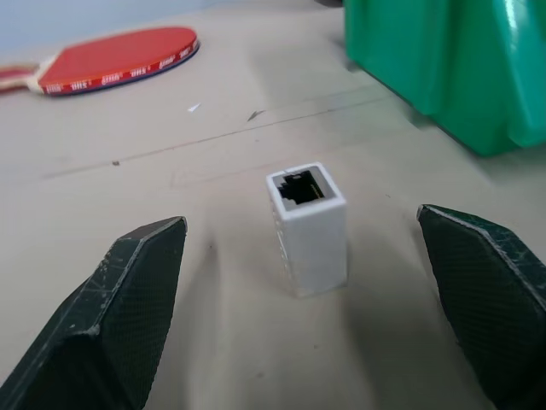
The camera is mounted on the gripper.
- estimated depth of point (x=328, y=151): 159 millimeters
- farther object (point (x=456, y=274) | point (x=420, y=119)): point (x=420, y=119)
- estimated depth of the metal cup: can't see any metal cup
